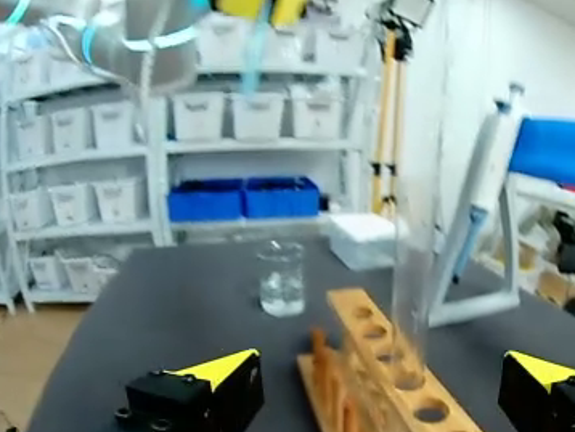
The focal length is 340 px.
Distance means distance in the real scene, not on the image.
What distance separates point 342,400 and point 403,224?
13.4 centimetres

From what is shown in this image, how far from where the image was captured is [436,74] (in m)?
2.362

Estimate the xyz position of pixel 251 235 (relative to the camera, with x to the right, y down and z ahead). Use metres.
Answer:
(-0.243, 0.124, 2.255)

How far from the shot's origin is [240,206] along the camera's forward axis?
5.961 ft

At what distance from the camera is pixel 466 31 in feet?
7.554

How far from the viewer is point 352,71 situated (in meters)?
1.750

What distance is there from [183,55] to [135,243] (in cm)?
198.3

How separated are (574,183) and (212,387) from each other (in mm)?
310

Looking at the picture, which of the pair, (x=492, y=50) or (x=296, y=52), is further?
(x=492, y=50)

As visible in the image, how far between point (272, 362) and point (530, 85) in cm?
345.2

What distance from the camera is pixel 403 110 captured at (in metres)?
2.389

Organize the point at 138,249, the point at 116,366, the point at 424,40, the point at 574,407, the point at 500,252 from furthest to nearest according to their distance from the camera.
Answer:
the point at 424,40 → the point at 500,252 → the point at 138,249 → the point at 116,366 → the point at 574,407

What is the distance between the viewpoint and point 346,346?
31.3 centimetres

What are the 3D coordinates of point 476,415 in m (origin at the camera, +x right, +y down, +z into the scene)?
(0.156, 0.179, 0.228)

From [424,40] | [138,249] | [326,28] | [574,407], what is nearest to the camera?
[574,407]

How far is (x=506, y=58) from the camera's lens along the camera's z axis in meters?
2.394

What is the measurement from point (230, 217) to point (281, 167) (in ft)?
2.377

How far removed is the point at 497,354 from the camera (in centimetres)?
30.7

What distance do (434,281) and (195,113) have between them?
158.6 centimetres

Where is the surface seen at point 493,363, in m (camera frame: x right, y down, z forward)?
(0.216, 0.163, 0.292)

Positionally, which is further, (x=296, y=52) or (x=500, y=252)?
(x=500, y=252)

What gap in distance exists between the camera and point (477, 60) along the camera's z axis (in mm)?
2369

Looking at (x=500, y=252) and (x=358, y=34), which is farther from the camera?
(x=500, y=252)
